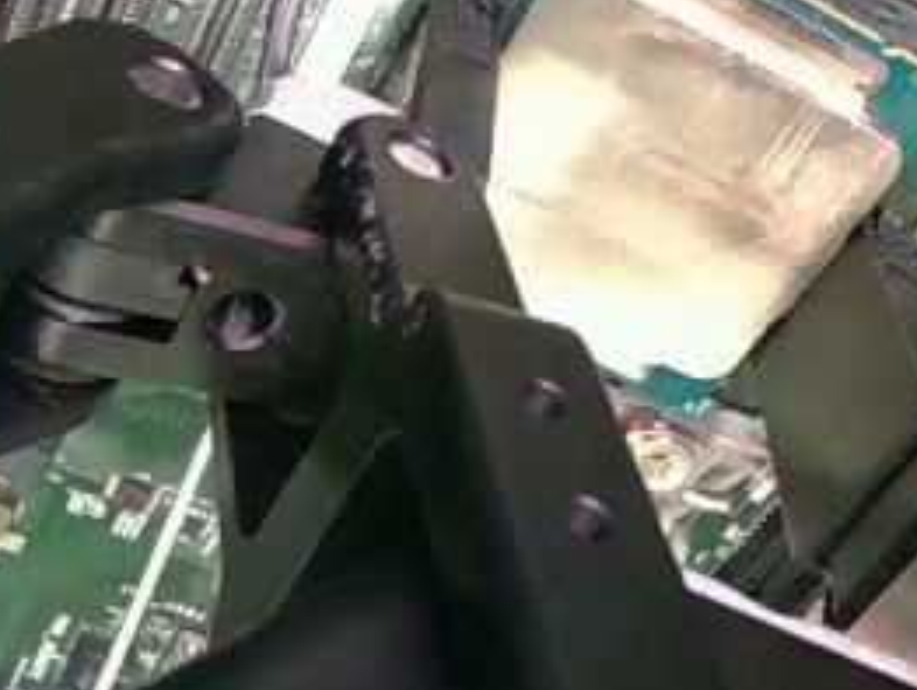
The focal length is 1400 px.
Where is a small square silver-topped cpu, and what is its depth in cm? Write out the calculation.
Pixel: (691, 152)
Edge pixels: (501, 78), (827, 262)
Apparent size = sqrt((827 - 501)**2 + (262 - 78)**2) = 374 px
Real size ~ 4.1 cm
Depth = focal length * real size / apparent size = 1400 * 4.1 / 374 = 15.3 cm
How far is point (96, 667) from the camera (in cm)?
20.6
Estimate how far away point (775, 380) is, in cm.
15.3
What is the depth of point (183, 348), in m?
0.102
